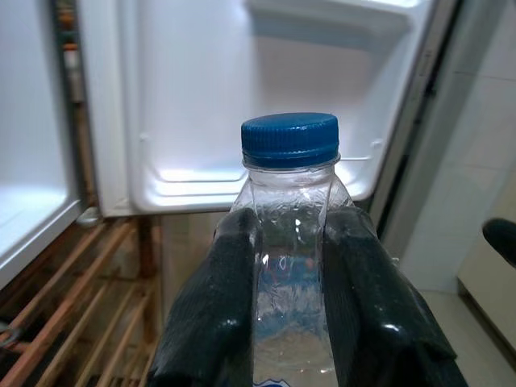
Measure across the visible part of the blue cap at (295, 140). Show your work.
Physical size ≈ 2.7 cm
Opposite edges: (242, 143), (338, 138)
Apparent size = sqrt((338 - 242)^2 + (143 - 138)^2) = 96 px
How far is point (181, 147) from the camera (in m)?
0.39
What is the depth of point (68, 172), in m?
0.37
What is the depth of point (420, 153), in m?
1.06
